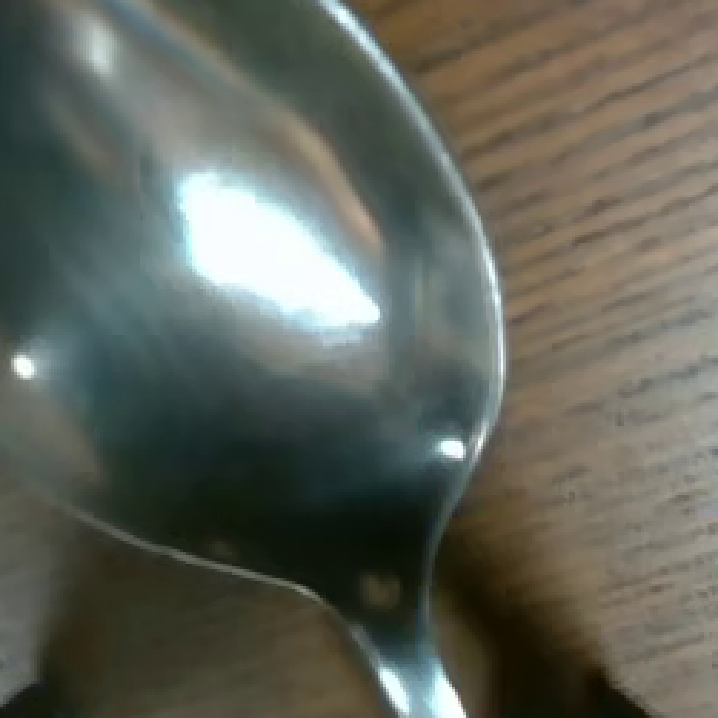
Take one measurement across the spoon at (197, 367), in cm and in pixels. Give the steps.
Actual span ≈ 4.7 cm
Opposite edges: (56, 496), (441, 146)
Apparent span = √((441 - 56)² + (496 - 146)²) = 520 px
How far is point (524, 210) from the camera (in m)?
0.075
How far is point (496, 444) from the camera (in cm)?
8.4
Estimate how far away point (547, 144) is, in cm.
7.3
